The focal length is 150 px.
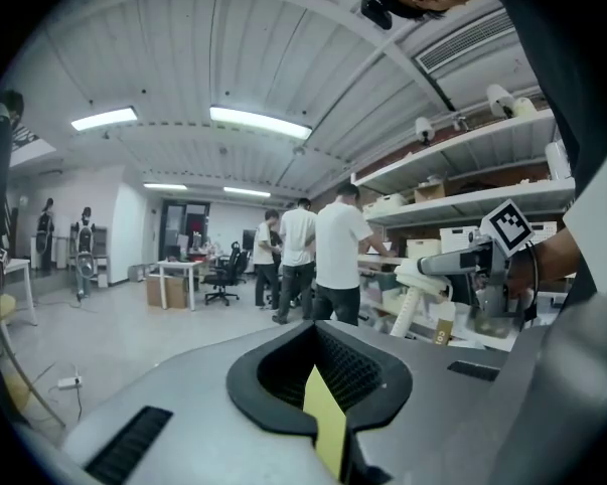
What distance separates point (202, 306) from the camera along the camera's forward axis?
2.270 metres

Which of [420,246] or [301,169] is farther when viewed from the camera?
[301,169]

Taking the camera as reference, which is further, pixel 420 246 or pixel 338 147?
pixel 338 147

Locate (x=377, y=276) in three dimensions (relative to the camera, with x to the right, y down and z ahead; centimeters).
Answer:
(68.7, 31.2, 129.7)

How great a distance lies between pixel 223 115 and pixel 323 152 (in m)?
1.888

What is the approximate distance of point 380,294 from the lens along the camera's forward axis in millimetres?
1272

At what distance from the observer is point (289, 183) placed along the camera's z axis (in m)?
4.224

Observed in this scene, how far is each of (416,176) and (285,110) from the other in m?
1.834

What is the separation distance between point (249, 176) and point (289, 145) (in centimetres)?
179.7

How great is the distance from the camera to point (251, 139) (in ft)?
7.383

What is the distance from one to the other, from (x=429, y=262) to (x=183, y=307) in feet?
9.959

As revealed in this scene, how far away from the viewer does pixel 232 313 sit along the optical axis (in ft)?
7.225

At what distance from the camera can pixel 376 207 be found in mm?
1462

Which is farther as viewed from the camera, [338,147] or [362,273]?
[338,147]

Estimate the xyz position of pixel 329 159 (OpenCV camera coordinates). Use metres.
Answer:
(0.512, -1.665, 2.803)

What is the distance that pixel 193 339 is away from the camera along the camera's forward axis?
4.421ft

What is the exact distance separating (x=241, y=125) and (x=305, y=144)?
113.5 cm

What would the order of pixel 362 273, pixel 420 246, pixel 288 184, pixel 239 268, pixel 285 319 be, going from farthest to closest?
pixel 288 184
pixel 239 268
pixel 285 319
pixel 362 273
pixel 420 246

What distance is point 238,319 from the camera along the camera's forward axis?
6.635ft

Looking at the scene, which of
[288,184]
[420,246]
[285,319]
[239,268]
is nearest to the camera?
[420,246]

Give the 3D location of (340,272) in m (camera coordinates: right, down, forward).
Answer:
(0.274, 0.220, 1.088)

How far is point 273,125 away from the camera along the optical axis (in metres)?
1.547

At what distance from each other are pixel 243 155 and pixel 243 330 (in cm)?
316.7
